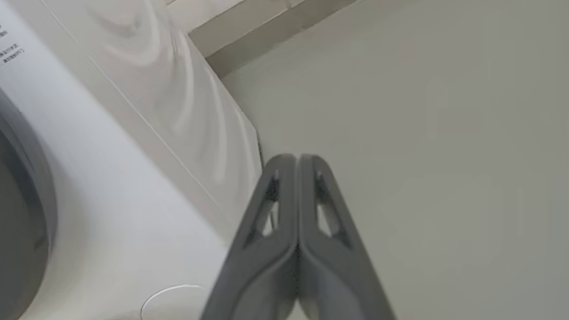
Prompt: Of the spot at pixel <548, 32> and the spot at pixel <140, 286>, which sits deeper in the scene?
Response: the spot at pixel <548, 32>

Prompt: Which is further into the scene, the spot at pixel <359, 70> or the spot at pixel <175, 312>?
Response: the spot at pixel <359, 70>

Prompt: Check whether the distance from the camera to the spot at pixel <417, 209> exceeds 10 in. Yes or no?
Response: yes

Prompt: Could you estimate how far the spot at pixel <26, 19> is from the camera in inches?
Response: 16.0 in

